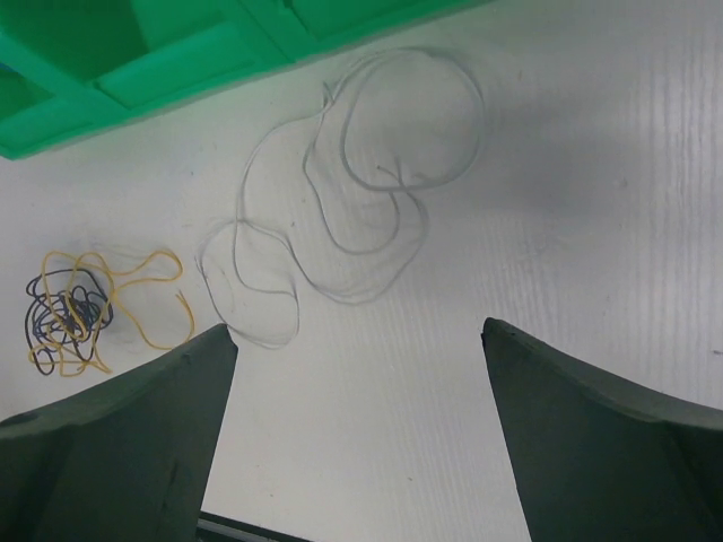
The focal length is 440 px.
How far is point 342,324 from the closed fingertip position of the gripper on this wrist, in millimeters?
117

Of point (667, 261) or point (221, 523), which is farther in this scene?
point (221, 523)

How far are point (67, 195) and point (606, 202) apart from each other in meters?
0.367

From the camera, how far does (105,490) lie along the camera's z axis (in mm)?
74

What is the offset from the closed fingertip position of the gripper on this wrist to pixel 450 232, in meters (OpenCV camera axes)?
(0.044, -0.040, 0.068)

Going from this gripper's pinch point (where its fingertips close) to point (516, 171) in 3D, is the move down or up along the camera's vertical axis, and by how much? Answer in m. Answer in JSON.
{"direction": "up", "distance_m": 0.065}

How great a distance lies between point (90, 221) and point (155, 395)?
304 millimetres

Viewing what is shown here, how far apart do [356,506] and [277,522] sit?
0.306 feet

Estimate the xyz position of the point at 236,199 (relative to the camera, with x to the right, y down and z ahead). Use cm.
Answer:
(-7.7, -4.7, 26.7)

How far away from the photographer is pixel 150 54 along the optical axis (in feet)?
0.672

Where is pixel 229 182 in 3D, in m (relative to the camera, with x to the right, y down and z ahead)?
(-0.080, -0.057, 0.266)

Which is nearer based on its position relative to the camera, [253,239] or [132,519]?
[132,519]

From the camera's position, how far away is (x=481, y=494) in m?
0.264

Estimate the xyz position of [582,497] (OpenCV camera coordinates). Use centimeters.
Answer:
(4.2, 4.2, 8.4)

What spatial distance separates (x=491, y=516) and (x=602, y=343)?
135 millimetres

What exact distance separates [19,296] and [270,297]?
30.8cm

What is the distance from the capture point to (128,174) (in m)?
0.301

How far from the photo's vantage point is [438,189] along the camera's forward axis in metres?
0.212

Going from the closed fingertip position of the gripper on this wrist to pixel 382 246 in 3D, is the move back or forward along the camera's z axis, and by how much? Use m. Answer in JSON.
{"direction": "forward", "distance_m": 0.087}

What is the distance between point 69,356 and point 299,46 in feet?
1.283

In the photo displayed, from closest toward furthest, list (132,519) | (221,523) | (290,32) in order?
1. (132,519)
2. (290,32)
3. (221,523)

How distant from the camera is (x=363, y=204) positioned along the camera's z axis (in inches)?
9.14

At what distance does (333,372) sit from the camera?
0.924 ft

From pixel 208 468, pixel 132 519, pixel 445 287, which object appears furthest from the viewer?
pixel 445 287

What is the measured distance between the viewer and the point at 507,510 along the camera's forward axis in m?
0.260

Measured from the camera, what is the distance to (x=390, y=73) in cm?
20.4

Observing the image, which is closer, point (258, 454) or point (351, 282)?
point (351, 282)
